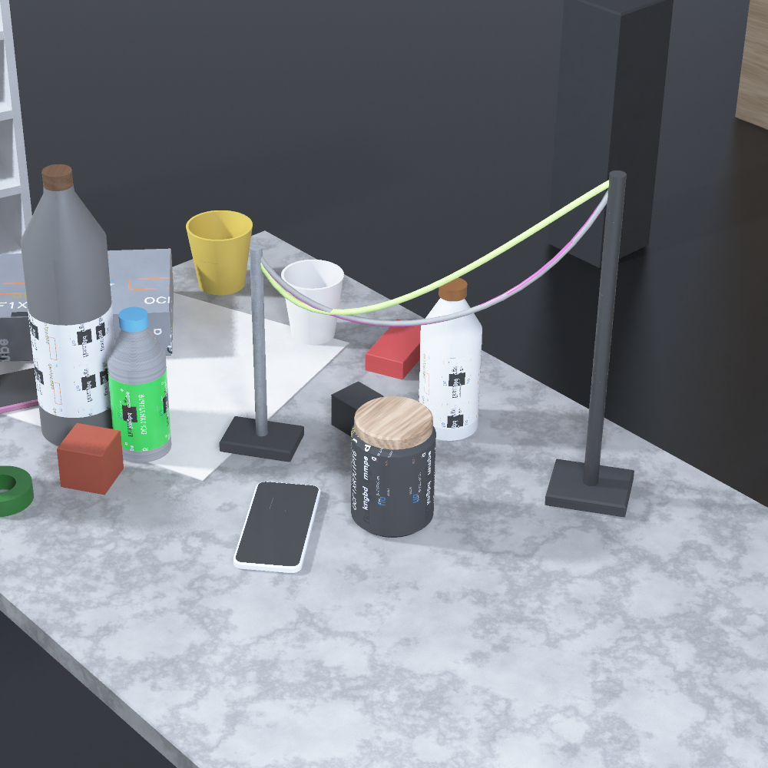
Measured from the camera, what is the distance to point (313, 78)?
15.226 ft

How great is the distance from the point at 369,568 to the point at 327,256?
211.5cm

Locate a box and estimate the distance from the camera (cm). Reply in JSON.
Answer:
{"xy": [395, 352], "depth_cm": 206.0}

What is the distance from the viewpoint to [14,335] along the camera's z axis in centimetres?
205.7

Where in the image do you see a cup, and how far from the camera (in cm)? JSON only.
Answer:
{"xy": [220, 249], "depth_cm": 217.0}

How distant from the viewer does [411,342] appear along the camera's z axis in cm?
207.9

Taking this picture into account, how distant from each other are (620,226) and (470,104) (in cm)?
287.7

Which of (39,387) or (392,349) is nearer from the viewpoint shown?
(39,387)

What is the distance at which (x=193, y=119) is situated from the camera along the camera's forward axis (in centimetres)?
441.5

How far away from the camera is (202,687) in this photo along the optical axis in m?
1.609

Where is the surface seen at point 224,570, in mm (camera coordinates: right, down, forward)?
(-157, 184, 1753)

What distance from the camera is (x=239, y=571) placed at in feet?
5.749

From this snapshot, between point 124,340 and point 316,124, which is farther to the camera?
point 316,124

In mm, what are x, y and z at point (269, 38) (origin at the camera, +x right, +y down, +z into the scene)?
(-315, -948, 4874)

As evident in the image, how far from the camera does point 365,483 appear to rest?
177.0 centimetres

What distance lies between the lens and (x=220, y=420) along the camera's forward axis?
6.481 feet

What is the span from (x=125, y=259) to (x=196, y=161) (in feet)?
6.837

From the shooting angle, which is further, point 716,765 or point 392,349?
point 392,349

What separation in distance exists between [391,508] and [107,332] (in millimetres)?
365
